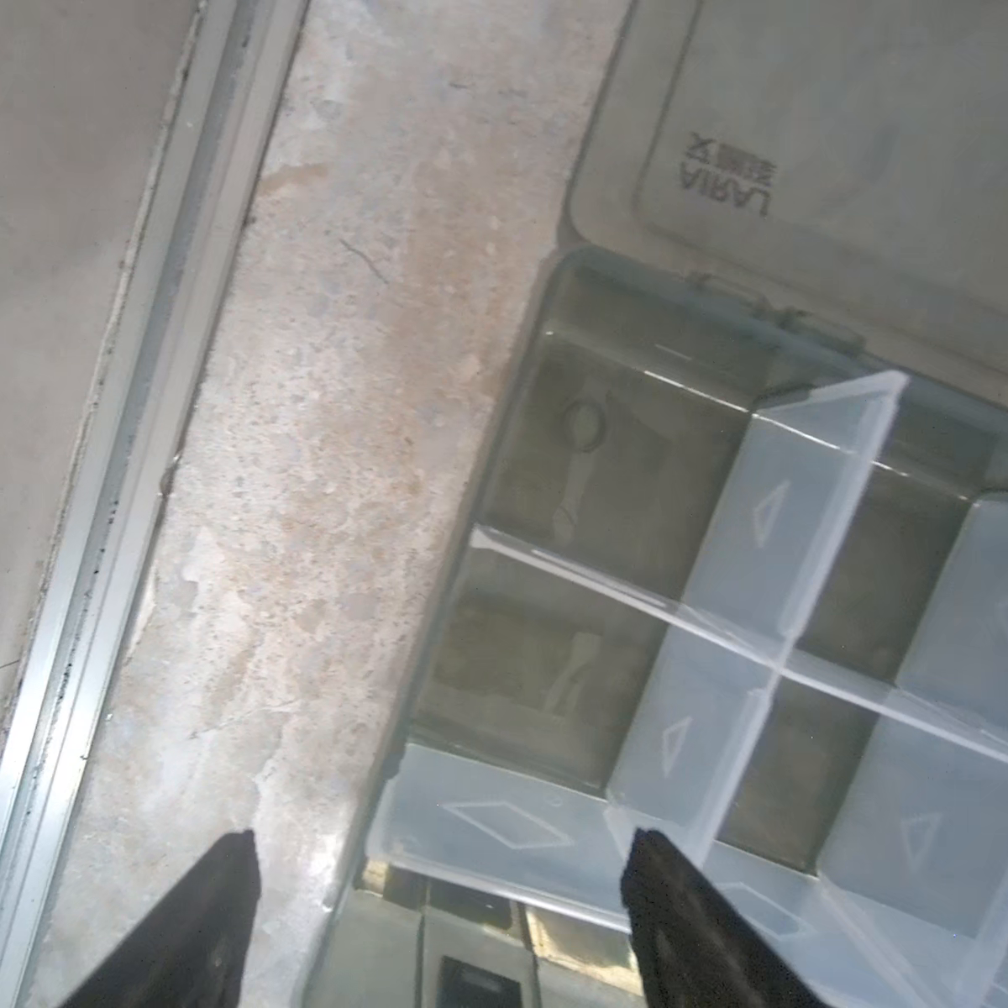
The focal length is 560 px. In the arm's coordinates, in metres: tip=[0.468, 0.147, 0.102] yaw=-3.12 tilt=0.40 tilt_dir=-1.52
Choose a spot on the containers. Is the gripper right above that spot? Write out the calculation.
Containers: at (536, 664)
Spot straight below the gripper: (443, 678)
Offset right in the image ≈ 0.031 m
Offset up in the image ≈ 0.004 m
Image right, in the arm's axes = (cos(yaw), sin(yaw)) = (cos(-3.12), sin(-3.12)) = (-1.000, -0.022)
Image up, in the arm's axes = (-sin(yaw), cos(yaw)) = (0.022, -1.000)
Move = offset right × image right + offset up × image up = 0.031 × (-1.000, -0.022) + 0.004 × (0.022, -1.000) = (-0.031, -0.005) m
Target = tip + move = (0.468, 0.147) + (-0.031, -0.005) = (0.437, 0.142) m
Distance to move = √((-0.031)² + (-0.005)²) = 0.031 m
Lined up (within 0.02 m)? 0.031 ≥ 0.02, so no
